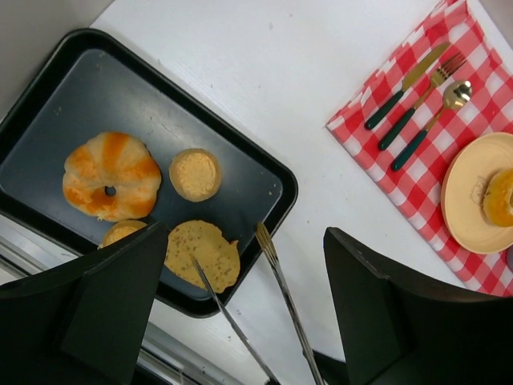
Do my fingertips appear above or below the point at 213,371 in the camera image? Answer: above
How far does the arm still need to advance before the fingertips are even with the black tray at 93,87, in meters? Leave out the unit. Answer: 0.26
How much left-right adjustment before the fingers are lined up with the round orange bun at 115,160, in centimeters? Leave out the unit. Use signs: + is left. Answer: 15
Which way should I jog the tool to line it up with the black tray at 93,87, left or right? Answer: left
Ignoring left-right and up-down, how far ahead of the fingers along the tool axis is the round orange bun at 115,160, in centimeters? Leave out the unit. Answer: 17
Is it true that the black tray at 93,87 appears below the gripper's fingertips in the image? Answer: no
